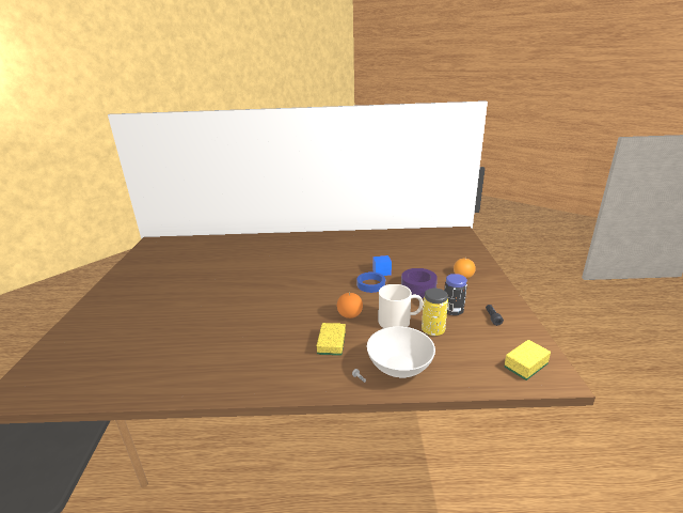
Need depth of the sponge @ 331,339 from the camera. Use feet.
approx. 3.7 ft

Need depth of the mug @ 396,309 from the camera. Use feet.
approx. 3.8 ft

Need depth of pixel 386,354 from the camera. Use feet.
approx. 3.6 ft

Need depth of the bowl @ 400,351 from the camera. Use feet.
approx. 3.6 ft

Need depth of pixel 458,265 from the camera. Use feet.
approx. 4.6 ft

